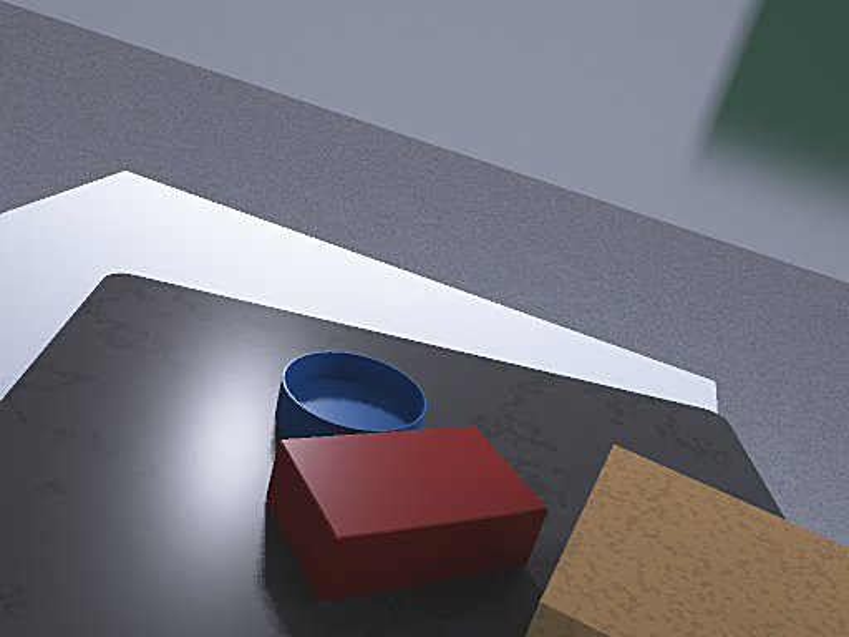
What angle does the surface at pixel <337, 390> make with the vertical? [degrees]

90 deg

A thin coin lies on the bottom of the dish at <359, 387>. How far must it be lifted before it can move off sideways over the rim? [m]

0.02 m

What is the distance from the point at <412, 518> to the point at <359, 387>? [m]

0.16 m

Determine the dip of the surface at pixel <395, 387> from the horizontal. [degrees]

88 deg

